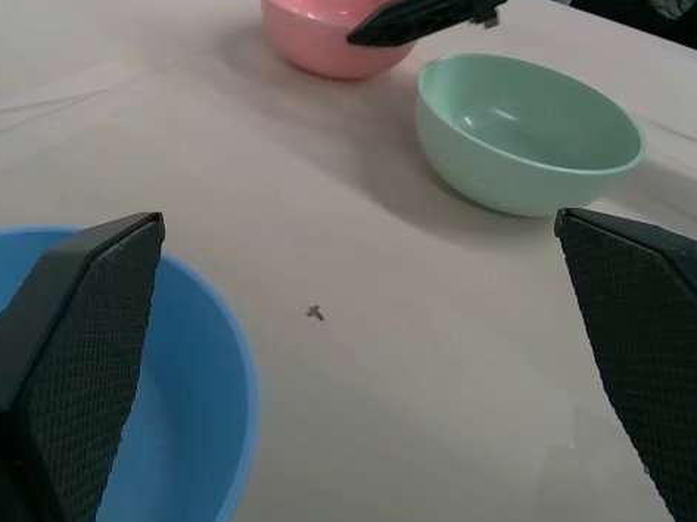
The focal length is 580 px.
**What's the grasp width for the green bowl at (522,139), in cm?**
11.0 cm

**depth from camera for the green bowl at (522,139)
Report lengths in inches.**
Looks like 14.7 in.

